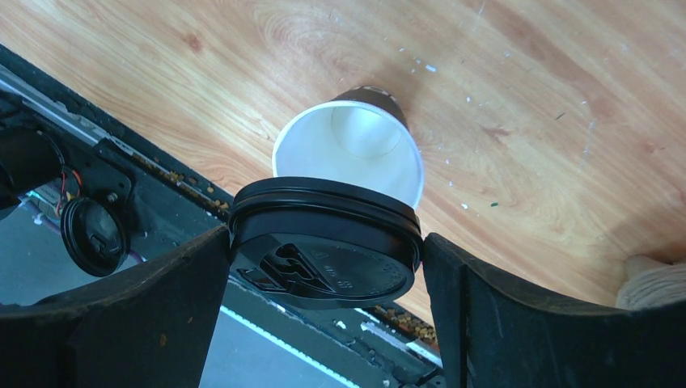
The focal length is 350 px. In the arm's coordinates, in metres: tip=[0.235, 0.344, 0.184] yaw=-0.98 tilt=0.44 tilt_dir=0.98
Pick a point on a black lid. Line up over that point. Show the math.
Black lid: pixel (327, 242)
Where the gripper would land: (325, 234)
Error right in the image ≈ 0.007 m
Error up in the image ≈ 0.016 m, after correcting for the viewing angle (in raw pixels, the point is below the landing spot)
Image right, in the arm's axes = (cos(yaw), sin(yaw)) = (cos(-0.98), sin(-0.98)) = (0.557, -0.830)
Image up, in the arm's axes = (-sin(yaw), cos(yaw)) = (0.830, 0.557)
Move = error right * image right + error up * image up = 0.007 * (0.557, -0.830) + 0.016 * (0.830, 0.557) = (0.017, 0.003) m
New position = tip + move = (0.235, 0.344) + (0.017, 0.003) = (0.252, 0.347) m
Length of the move = sqrt(0.017^2 + 0.003^2) = 0.017 m
Lined up before moving (within 0.02 m)? 0.017 < 0.02, so yes
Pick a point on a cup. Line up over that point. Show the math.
Cup: pixel (344, 143)
Where the gripper would land: (325, 234)
Error right in the image ≈ -0.022 m, after correcting for the viewing angle (in raw pixels, the point is right of the landing spot)
Error up in the image ≈ -0.017 m, after correcting for the viewing angle (in raw pixels, the point is above the landing spot)
Image right, in the arm's axes = (cos(yaw), sin(yaw)) = (cos(-0.98), sin(-0.98)) = (0.557, -0.830)
Image up, in the arm's axes = (-sin(yaw), cos(yaw)) = (0.830, 0.557)
Move = error right * image right + error up * image up = -0.022 * (0.557, -0.830) + (-0.017) * (0.830, 0.557) = (-0.026, 0.009) m
New position = tip + move = (0.235, 0.344) + (-0.026, 0.009) = (0.209, 0.353) m
Length of the move = sqrt((-0.026)^2 + 0.009^2) = 0.028 m
Lined up before moving (within 0.02 m)? 0.028 >= 0.02, so no
